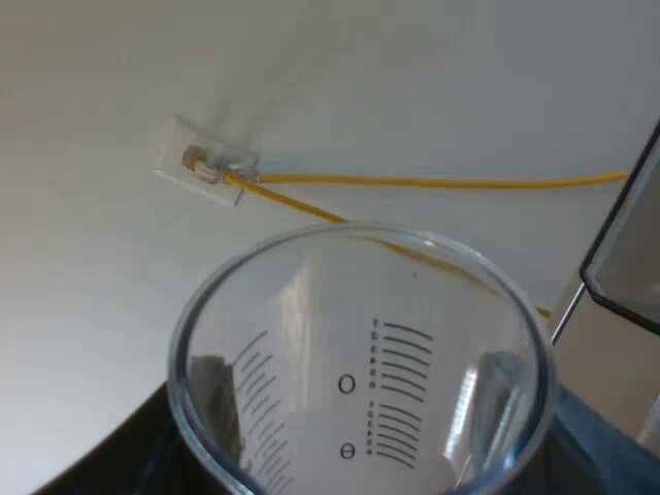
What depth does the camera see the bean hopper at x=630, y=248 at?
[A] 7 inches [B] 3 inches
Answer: A
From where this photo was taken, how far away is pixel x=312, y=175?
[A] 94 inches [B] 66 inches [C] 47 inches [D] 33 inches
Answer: D
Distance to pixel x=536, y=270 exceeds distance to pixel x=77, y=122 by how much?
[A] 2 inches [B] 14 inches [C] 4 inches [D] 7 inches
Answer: D
